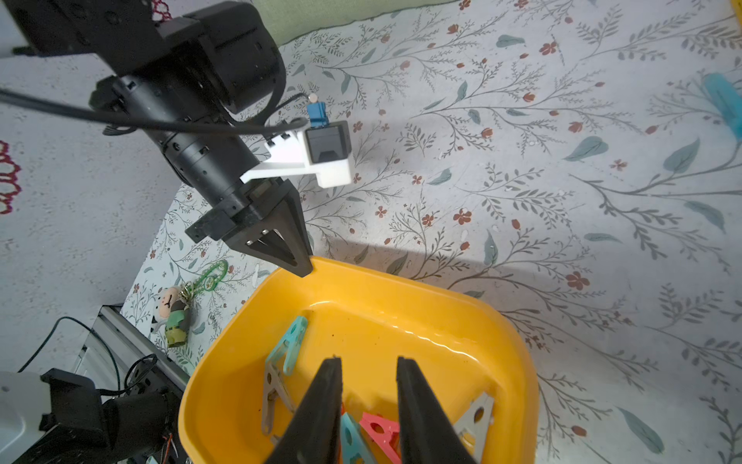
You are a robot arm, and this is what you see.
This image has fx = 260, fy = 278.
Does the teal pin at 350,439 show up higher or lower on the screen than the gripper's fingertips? lower
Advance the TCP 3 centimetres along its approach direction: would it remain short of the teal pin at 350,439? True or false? true
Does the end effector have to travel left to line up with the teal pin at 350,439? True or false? true
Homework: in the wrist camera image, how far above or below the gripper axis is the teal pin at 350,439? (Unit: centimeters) down: 17 centimetres
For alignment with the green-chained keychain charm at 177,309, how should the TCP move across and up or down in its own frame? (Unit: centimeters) left: 29 centimetres, then down: 19 centimetres
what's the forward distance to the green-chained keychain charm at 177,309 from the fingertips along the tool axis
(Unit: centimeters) 23 centimetres
